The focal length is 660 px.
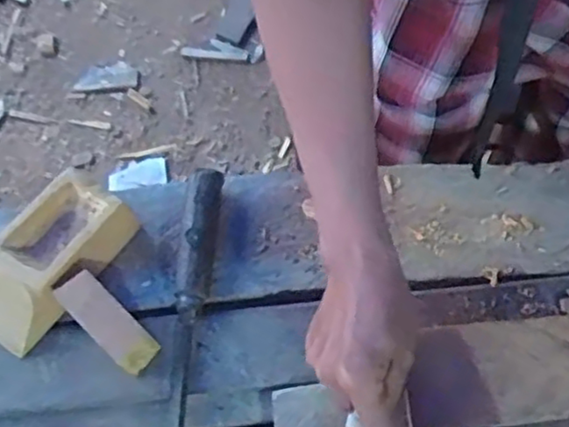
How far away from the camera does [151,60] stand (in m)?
1.529

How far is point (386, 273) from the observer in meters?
0.429

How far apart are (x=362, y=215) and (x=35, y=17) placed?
1.378 metres

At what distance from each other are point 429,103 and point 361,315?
24.1 cm

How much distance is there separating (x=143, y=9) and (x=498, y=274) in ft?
4.161

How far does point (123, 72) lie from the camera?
1523 millimetres

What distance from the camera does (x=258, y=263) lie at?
57.0 centimetres

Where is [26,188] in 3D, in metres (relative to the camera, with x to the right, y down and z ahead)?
(-0.517, -0.047, 1.376)

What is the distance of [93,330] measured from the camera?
50.8 cm

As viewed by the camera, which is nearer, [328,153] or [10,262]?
[328,153]

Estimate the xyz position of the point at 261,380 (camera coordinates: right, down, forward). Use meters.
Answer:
(-0.018, 0.134, 0.522)

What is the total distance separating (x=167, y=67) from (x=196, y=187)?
3.281ft

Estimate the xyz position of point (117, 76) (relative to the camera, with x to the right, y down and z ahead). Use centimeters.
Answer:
(-36.2, -29.4, 151.2)

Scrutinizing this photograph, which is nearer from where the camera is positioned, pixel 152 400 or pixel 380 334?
pixel 380 334

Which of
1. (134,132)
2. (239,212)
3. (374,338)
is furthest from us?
(134,132)

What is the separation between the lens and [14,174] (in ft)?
4.654

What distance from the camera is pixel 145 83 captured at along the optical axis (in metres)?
1.505

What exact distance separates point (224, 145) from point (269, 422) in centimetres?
95.8

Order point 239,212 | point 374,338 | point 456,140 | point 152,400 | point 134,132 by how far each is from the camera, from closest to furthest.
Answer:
1. point 374,338
2. point 152,400
3. point 239,212
4. point 456,140
5. point 134,132

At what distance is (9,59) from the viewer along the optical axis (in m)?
1.557

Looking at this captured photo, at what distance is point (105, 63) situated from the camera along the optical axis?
1.532 metres

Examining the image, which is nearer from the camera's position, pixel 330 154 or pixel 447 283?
pixel 330 154

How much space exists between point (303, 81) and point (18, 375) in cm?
32.9
